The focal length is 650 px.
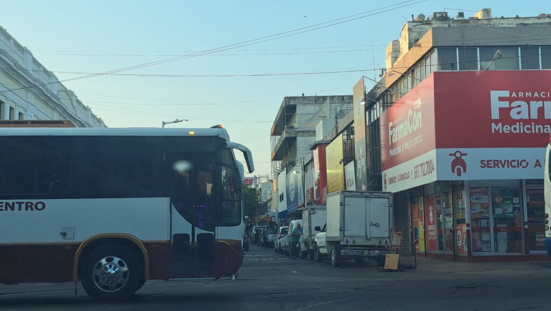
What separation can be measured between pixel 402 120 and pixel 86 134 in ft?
59.7

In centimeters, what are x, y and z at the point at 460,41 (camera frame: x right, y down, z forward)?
(747, -460, 2612)

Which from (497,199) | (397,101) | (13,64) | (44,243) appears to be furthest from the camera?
(13,64)

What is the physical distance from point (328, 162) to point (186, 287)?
3209 cm

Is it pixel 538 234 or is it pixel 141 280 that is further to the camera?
pixel 538 234

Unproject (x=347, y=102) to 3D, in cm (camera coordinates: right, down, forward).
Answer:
(823, -606, 7375)

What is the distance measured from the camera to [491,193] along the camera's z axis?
76.5 feet

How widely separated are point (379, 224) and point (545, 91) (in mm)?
7362

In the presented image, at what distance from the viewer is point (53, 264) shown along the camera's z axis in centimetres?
1191

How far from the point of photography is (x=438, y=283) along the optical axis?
1480 centimetres

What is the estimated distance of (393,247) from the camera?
2366 cm

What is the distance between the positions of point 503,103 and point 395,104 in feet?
23.7

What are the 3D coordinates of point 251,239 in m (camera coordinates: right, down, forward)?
(-2.79, 9.50, 73.88)

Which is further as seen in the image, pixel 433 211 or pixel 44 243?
pixel 433 211

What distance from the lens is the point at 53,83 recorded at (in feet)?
144

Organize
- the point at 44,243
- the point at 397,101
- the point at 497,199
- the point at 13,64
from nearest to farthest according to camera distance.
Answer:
the point at 44,243
the point at 497,199
the point at 397,101
the point at 13,64

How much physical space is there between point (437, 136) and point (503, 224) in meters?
3.93

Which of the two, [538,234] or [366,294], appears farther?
[538,234]

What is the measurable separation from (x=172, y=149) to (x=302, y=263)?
1484 centimetres

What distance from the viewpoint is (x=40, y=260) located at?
11891 millimetres

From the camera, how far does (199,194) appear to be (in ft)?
40.2

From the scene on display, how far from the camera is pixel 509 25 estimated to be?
104 feet

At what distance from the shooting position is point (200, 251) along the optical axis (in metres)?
12.1
